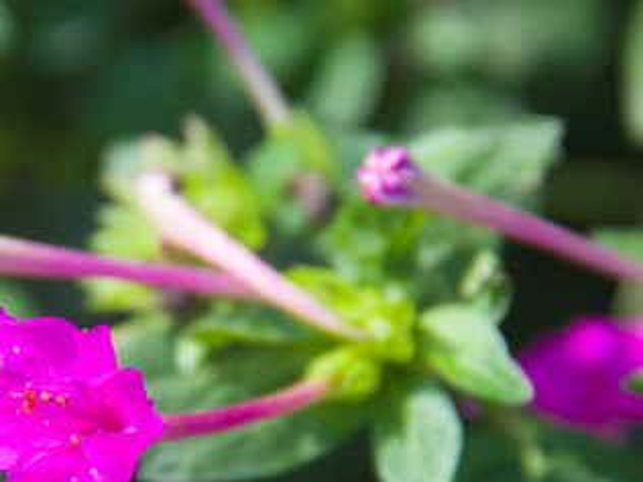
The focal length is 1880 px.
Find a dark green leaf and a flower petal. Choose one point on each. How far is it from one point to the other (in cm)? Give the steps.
Dark green leaf: at (251, 446), depth: about 21.7 cm
Flower petal: at (33, 346), depth: about 20.3 cm
Gap in the image plane: about 2.7 cm
Depth gap = 21.7 - 20.3 = 1.4 cm
Distance = sqrt(gap in the image plane^2 + depth gap^2) = sqrt(2.7^2 + 1.4^2) = 3.0 cm
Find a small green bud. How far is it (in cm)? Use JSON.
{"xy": [346, 373], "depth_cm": 21.5}
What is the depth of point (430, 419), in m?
0.21
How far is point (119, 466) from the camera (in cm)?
19.6
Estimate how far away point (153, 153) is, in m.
0.25
